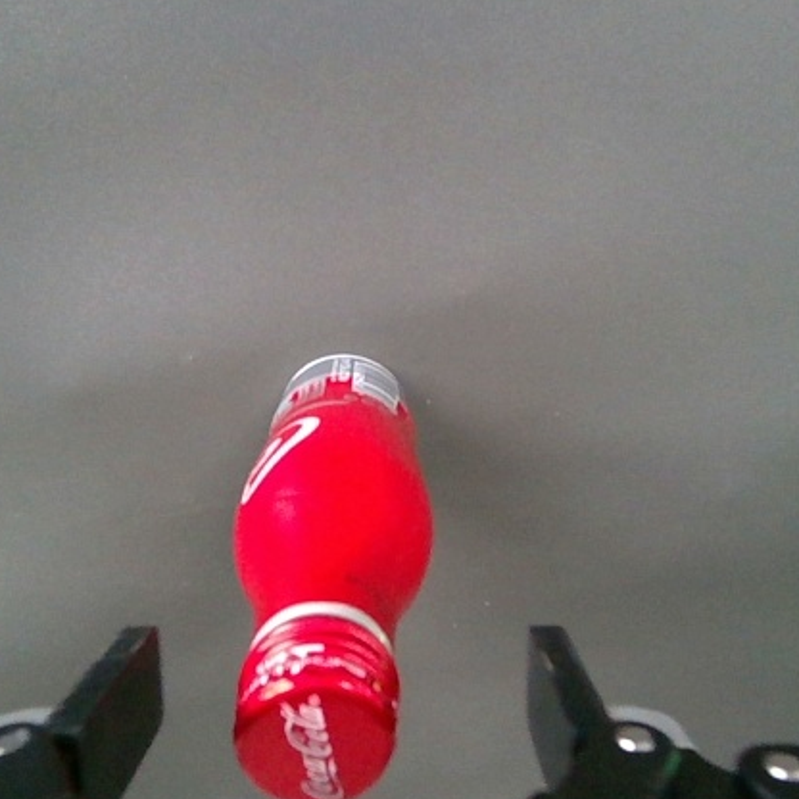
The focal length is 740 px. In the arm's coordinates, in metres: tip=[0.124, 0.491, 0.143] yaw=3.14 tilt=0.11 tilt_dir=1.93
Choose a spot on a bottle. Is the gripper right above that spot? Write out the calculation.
Bottle: at (331, 517)
Spot straight below the gripper: (334, 649)
Offset right in the picture ≈ 0.000 m
Offset up in the picture ≈ 0.021 m
Picture right, in the arm's axes = (cos(yaw), sin(yaw)) = (cos(3.14), sin(3.14)) = (-1.000, 0.002)
Picture up, in the arm's axes = (-sin(yaw), cos(yaw)) = (-0.002, -1.000)
Move = offset right × picture right + offset up × picture up = 0.000 × (-1.000, 0.002) + 0.021 × (-0.002, -1.000) = (0.000, -0.021) m
Goal = tip + move = (0.124, 0.491) + (0.000, -0.021) = (0.124, 0.470) m
Distance to move = √(0.000² + (-0.021)²) = 0.021 m
Lined up (within 0.02 m)? 0.021 ≥ 0.02, so no
